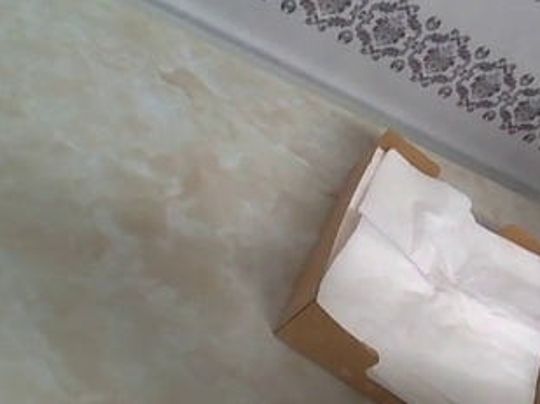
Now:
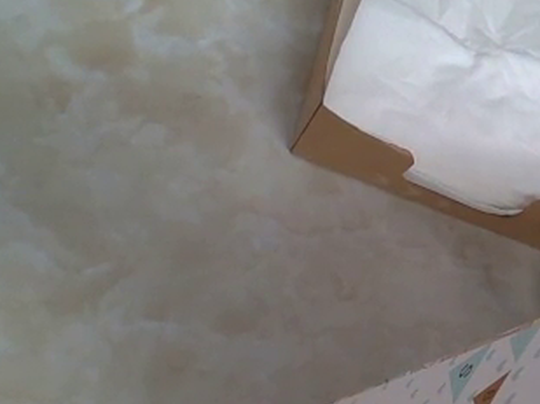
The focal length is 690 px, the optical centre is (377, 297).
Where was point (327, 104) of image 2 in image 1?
[319, 301]
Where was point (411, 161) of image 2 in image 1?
[376, 360]
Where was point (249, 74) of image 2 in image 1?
[252, 264]
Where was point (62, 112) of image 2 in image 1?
[95, 261]
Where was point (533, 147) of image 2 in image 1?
[472, 370]
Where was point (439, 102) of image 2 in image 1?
[403, 319]
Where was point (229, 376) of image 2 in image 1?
out of view
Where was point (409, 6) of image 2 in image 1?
[390, 240]
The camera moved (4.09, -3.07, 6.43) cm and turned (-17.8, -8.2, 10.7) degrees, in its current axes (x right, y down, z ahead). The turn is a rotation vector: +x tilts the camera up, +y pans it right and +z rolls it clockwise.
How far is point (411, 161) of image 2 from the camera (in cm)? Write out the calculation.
Match in image 1: (376, 360)
Lens distortion: small
Without the rotation = (376, 360) rotated by (17.8, 8.2, -10.7) degrees = (468, 133)
Disparity in x = 468 − 411 = 57 px
Pixels from centre = 468 − 377 = 91 px
Depth = (focal length × move right − pixels from centre × move ahead) / disparity = (690 × 4.09 − 91 × 6.43) / 57 = (2822.1 − 585.13) / 57 = 2236.97 / 57 = 39.2 cm
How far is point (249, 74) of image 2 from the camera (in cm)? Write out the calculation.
Match in image 1: (252, 264)
Lens distortion: small
Without the rotation = (252, 264) rotated by (17.8, 8.2, -10.7) degrees = (323, 58)
Disparity in x = 323 − 249 = 74 px
Pixels from centre = 323 − 377 = -54 px
Depth = (focal length × move right − pixels from centre × move ahead) / disparity = (690 × 4.09 − (-54) × 6.43) / 74 = (2822.1 − (-347.22)) / 74 = 3169.32 / 74 = 42.8 cm
